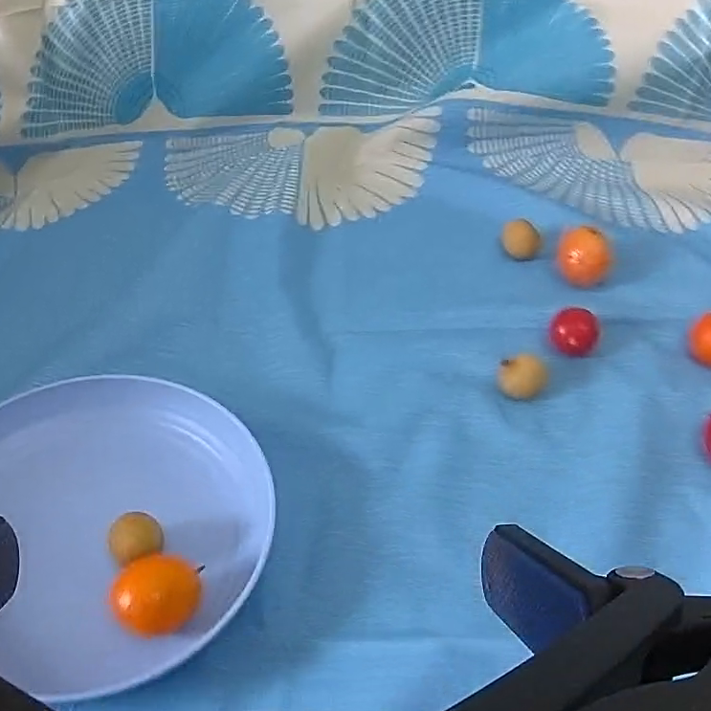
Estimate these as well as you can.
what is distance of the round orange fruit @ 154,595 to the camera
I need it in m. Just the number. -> 0.291
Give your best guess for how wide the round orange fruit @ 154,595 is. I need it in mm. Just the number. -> 39
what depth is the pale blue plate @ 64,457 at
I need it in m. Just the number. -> 0.380
